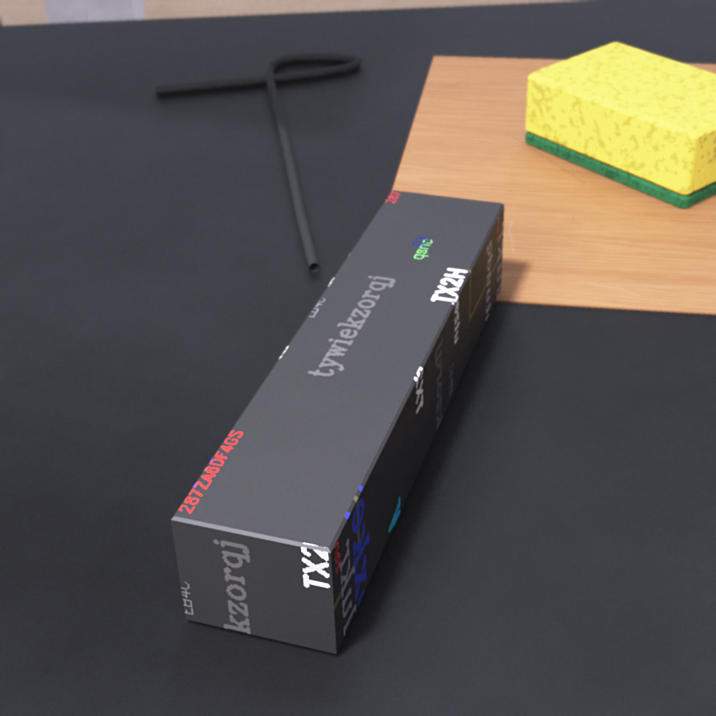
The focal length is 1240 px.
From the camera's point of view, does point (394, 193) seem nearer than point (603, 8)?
Yes

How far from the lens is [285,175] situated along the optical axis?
58.4cm

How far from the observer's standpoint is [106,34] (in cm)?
75.7

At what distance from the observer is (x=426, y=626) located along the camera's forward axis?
343 mm

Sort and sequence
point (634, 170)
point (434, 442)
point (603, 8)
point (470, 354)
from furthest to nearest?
point (603, 8)
point (634, 170)
point (470, 354)
point (434, 442)

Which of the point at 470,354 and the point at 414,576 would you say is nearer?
the point at 414,576

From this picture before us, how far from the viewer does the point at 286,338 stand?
0.467 m

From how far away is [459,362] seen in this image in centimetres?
43.3

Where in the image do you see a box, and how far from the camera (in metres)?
(341, 427), 0.355 metres

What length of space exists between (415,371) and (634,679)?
0.363ft

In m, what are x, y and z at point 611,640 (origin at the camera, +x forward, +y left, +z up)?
(0.337, -0.069, -0.077)

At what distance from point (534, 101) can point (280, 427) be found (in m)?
0.291

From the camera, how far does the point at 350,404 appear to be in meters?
0.365

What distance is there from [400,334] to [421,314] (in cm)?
1.4

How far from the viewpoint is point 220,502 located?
0.330 m

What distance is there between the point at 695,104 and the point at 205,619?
336 mm

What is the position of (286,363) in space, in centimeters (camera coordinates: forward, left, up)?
(38.3, 2.2, -0.2)

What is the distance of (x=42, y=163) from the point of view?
0.604m
